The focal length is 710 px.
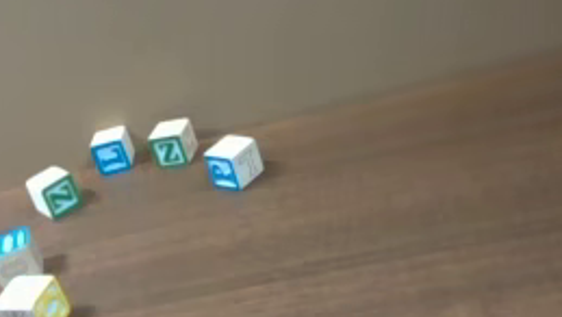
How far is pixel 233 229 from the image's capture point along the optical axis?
0.489 m

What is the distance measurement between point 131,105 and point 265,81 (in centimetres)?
12.4

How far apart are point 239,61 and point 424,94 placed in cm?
16.0

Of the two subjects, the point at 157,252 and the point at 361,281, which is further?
the point at 157,252

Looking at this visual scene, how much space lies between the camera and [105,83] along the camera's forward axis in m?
0.620

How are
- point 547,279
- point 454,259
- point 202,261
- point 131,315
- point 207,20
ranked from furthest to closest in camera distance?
point 207,20 → point 202,261 → point 131,315 → point 454,259 → point 547,279

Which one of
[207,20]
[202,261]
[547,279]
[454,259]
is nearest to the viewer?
[547,279]

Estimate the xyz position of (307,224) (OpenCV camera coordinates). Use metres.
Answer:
(0.016, 0.044, 0.472)

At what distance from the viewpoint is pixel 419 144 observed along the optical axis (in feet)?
1.736

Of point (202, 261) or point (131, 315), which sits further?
point (202, 261)

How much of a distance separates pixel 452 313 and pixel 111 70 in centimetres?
37.7

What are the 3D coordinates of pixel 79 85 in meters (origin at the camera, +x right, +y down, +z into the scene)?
(-0.182, -0.065, 0.620)

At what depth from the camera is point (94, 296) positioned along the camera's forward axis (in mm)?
461

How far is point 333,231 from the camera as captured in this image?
460 mm

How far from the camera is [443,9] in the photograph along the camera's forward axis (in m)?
0.601

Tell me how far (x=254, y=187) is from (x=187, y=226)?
6.2 centimetres

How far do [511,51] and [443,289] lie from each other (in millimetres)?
307

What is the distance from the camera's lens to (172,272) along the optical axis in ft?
1.515

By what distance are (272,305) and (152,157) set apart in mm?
264

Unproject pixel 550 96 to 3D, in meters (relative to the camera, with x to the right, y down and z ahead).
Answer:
(0.200, -0.047, 0.543)

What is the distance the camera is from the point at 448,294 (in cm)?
37.9

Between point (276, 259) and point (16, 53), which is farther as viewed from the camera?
point (16, 53)

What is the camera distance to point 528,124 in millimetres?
515
